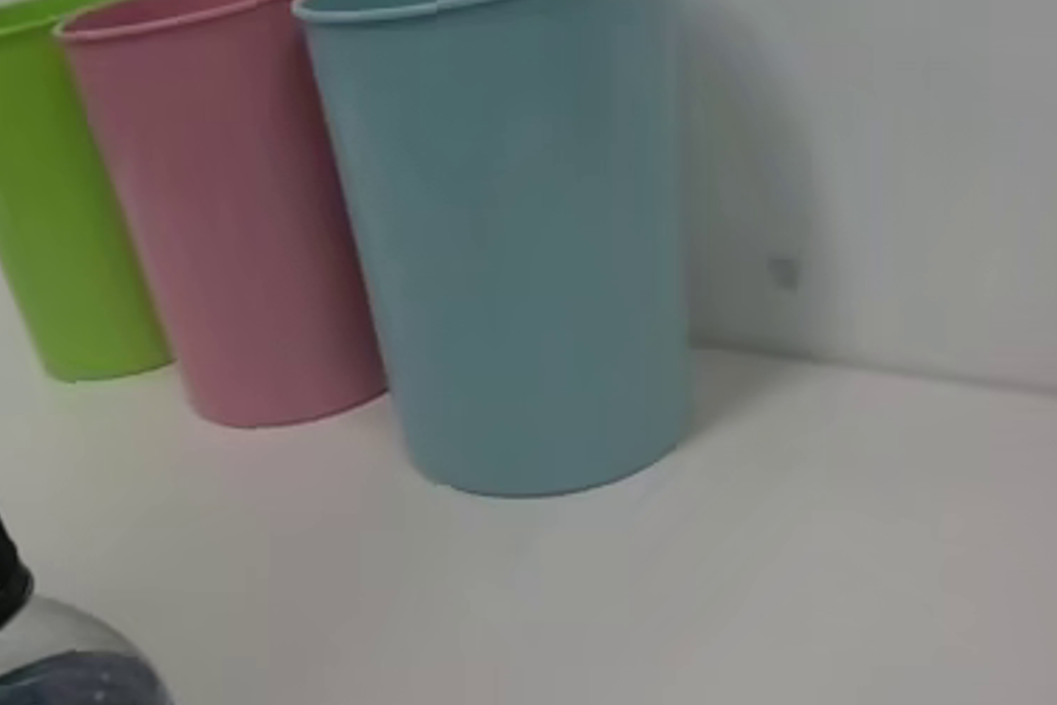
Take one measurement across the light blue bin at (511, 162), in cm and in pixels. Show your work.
Real size ≈ 14.0 cm
Edge pixels: (362, 256), (674, 182)
Size in the image = √((674 - 362)² + (256 - 182)²) = 321 px
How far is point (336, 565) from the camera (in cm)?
50.7
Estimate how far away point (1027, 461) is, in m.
0.474
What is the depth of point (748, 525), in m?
0.473
